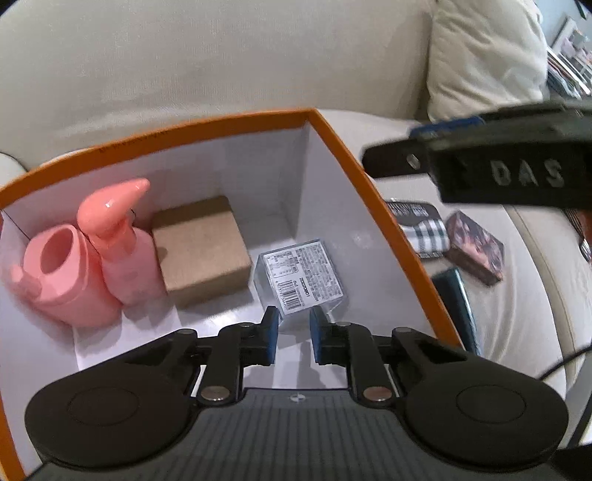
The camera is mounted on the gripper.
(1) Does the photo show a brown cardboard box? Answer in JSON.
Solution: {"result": true}
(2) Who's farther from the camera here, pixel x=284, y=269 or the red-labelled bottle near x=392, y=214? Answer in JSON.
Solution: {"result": null}
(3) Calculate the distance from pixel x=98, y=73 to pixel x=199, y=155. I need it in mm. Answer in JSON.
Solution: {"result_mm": 252}
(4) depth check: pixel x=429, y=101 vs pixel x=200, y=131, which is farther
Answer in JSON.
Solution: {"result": "pixel x=429, y=101"}
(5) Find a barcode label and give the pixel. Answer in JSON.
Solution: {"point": [301, 275]}
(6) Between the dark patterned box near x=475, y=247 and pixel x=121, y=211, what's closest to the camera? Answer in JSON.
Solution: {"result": "pixel x=121, y=211"}
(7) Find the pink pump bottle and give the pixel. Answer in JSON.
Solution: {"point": [118, 236]}
